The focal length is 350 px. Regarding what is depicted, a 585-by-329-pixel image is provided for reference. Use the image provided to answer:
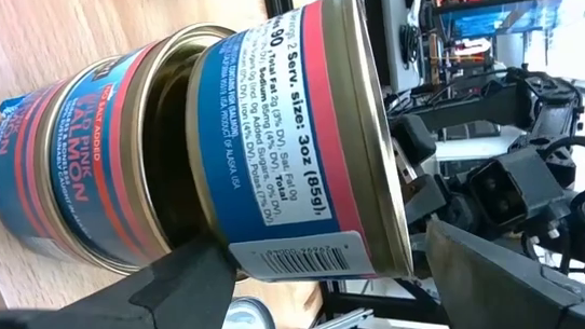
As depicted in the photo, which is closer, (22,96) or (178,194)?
(178,194)

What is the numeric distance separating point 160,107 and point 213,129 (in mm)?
21

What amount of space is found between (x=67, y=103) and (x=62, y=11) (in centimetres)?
7.5

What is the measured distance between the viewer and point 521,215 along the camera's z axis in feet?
0.815

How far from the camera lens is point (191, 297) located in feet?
0.233

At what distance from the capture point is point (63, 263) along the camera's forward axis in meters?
0.141

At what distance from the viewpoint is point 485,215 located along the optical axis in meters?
0.268

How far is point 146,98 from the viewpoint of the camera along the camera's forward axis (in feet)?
0.291

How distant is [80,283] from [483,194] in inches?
10.77

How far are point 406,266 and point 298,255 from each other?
0.026m

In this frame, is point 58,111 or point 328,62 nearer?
point 328,62

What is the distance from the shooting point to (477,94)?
1.862 ft

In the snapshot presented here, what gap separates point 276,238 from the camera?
0.272 ft

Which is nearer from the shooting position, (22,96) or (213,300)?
(213,300)

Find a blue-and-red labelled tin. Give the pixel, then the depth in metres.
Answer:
[288,139], 0.074 metres

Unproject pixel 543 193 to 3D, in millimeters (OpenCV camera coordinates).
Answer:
(179, 21, 241)

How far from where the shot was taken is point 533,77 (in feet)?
1.731

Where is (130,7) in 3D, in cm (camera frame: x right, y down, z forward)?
(-8.4, -8.2, 18.5)
